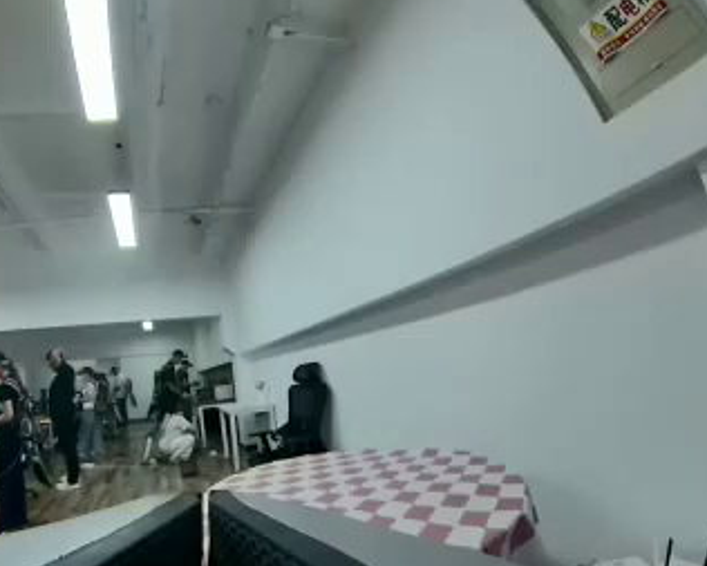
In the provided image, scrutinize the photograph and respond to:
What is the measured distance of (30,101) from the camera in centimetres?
170.7

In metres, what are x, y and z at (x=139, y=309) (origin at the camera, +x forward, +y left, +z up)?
(4.071, 2.949, -0.329)

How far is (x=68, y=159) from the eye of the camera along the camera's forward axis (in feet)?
7.981

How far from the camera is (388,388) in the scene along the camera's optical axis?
7.051 ft

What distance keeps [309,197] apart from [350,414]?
1.673 metres

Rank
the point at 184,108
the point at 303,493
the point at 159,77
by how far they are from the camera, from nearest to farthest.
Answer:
the point at 303,493 < the point at 159,77 < the point at 184,108

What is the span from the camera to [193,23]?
1821 mm

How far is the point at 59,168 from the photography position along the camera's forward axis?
2483mm

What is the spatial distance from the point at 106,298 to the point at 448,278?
4.383 m

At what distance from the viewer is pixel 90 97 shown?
1.473 meters

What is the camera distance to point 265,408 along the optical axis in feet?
12.428

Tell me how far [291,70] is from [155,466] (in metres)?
4.648

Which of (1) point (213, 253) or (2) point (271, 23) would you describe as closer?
(2) point (271, 23)

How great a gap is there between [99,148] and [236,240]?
7.050 ft

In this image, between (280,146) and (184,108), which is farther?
(280,146)

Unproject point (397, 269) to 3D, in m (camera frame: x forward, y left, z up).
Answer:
(1.869, -0.228, 0.070)

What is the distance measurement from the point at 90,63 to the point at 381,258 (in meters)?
1.928

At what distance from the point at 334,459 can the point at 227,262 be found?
13.306 feet

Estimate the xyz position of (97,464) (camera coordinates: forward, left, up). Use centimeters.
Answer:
(340.6, 347.7, -263.2)

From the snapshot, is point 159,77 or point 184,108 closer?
point 159,77

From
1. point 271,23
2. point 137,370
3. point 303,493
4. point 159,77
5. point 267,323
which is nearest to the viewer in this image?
point 303,493

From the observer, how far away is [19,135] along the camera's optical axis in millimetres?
1899

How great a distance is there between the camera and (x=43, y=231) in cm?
320.7
